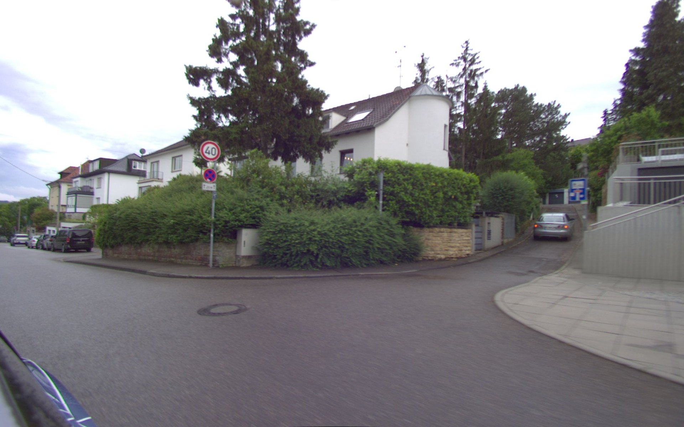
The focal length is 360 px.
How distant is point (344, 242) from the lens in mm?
10389

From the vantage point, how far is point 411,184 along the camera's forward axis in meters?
12.7

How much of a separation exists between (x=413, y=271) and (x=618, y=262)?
18.5 ft

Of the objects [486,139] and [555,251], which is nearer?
[555,251]

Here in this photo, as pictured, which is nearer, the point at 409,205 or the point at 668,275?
the point at 668,275

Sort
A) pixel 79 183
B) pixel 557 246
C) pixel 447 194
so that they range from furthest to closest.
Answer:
1. pixel 79 183
2. pixel 557 246
3. pixel 447 194

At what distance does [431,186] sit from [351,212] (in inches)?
146

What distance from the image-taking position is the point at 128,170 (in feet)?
194

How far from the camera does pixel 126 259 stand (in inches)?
624

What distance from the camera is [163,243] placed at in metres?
13.1

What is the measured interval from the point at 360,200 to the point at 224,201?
4.85 m

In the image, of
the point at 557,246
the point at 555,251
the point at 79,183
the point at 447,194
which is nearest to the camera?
the point at 447,194

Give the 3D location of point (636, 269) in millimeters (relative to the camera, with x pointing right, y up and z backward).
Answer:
(8039, -1505, -9530)

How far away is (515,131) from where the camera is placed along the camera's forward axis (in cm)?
4278

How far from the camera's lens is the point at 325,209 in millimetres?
12638

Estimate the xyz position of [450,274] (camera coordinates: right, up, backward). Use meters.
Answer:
(3.41, -1.82, -10.71)

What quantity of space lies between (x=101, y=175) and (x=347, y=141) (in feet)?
171

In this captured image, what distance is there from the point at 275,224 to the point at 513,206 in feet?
45.0

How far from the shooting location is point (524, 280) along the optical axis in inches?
388

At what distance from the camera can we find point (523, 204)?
63.8ft

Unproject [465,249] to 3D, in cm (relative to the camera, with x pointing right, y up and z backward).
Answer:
(529, -149, -1459)

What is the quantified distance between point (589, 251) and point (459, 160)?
73.9 feet

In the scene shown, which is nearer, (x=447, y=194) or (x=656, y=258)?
(x=656, y=258)
